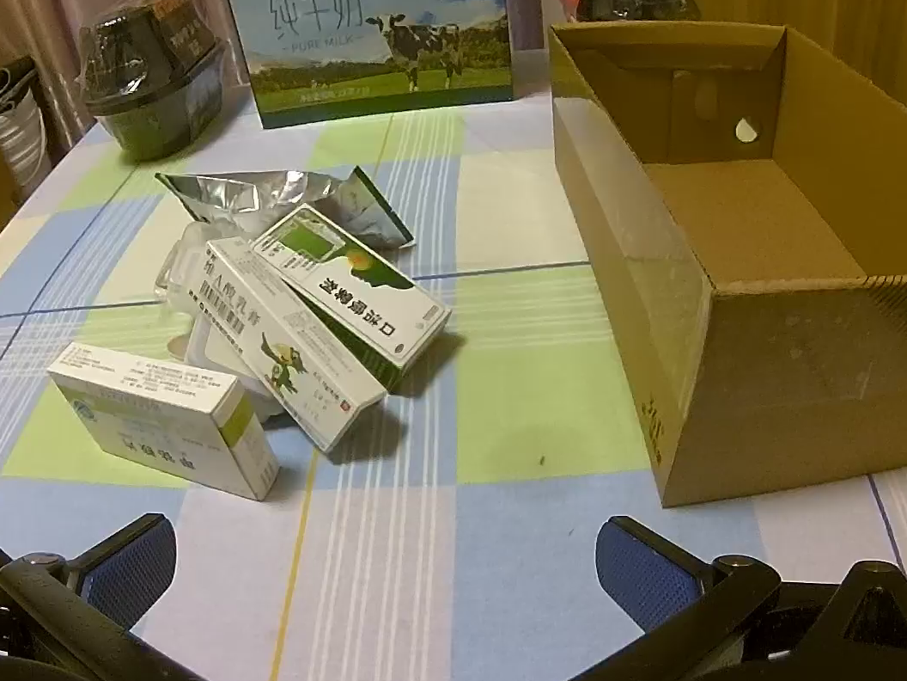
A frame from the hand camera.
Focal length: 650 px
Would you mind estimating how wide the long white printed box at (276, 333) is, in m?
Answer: 0.046 m
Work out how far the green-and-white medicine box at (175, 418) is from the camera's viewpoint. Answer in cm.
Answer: About 29.8 cm from the camera.
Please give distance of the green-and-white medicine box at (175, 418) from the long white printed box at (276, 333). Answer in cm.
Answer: Looks like 6.9 cm.
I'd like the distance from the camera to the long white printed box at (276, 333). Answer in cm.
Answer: Approximately 32.9 cm.
